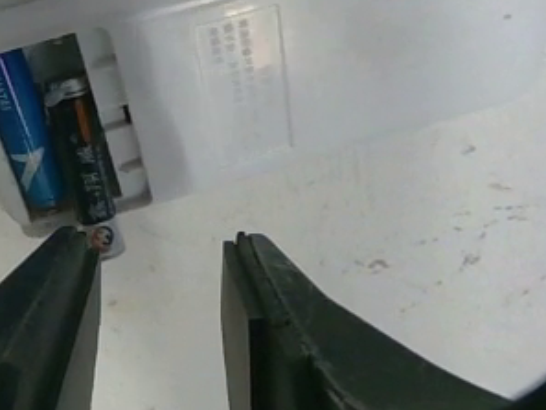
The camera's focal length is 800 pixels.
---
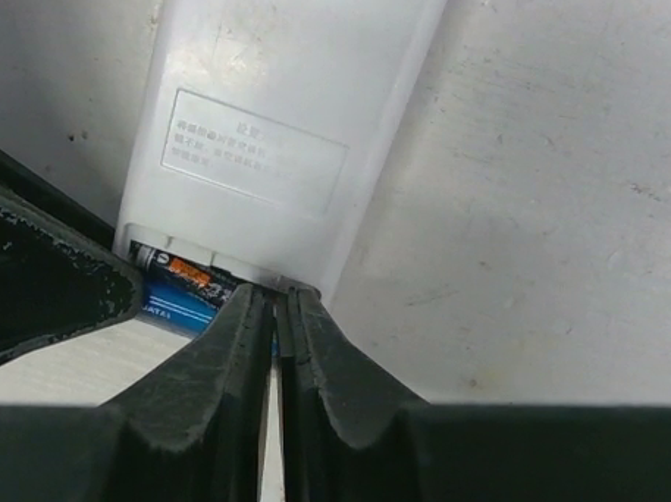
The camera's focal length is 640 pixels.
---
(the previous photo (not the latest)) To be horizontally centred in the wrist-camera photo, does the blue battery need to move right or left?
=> right
